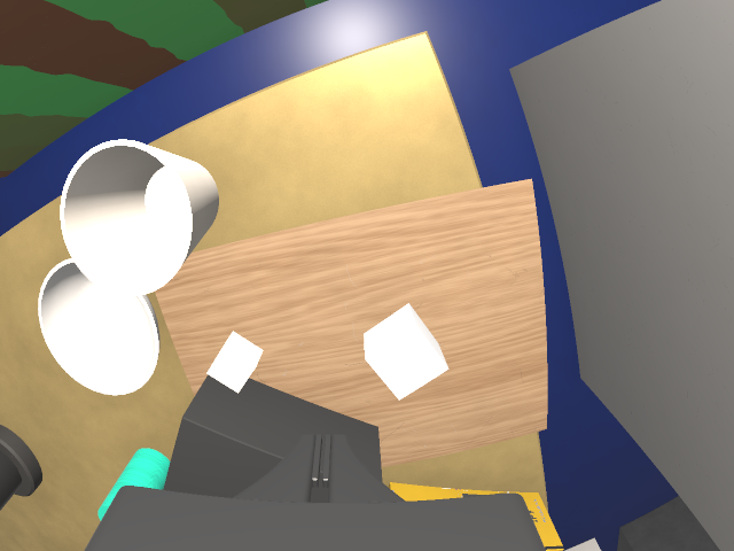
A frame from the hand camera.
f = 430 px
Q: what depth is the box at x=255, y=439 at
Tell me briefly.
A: Approximately 9.5in.
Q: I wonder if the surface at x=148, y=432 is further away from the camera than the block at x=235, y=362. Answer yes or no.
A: Yes
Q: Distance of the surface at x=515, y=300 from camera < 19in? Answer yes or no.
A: Yes
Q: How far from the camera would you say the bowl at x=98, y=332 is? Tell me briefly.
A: Roughly 11.1in.
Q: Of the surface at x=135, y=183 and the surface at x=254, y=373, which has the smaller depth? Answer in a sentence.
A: The surface at x=135, y=183 is nearer.
